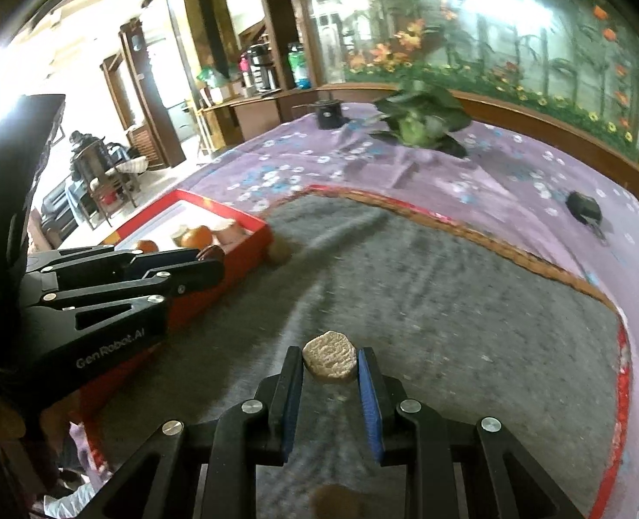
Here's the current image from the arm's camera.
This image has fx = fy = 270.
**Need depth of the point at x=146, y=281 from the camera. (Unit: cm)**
10.7 centimeters

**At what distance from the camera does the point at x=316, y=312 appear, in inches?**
7.5 inches

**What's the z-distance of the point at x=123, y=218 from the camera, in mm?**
2391 millimeters

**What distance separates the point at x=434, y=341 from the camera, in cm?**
15.9 centimeters

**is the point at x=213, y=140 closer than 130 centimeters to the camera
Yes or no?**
No

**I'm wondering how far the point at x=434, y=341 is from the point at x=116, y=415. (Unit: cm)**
25.4 centimeters

